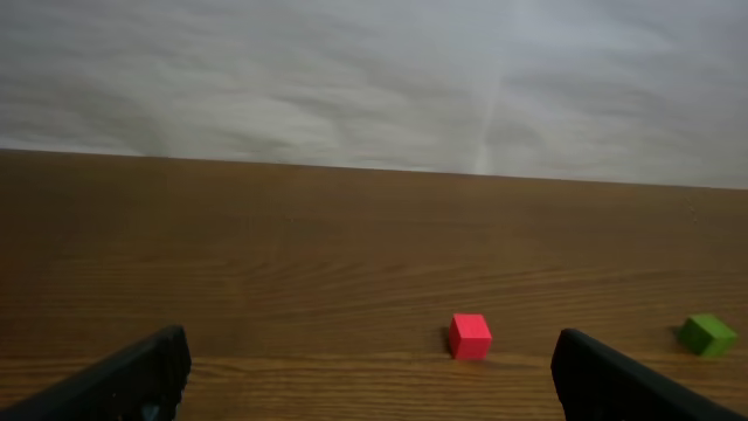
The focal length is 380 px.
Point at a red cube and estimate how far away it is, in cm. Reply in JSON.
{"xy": [469, 329], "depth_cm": 31.1}
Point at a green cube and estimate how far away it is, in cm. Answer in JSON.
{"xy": [707, 337], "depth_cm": 33.7}
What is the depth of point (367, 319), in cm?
34.5
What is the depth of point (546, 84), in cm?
60.9
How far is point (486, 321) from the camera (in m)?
0.358
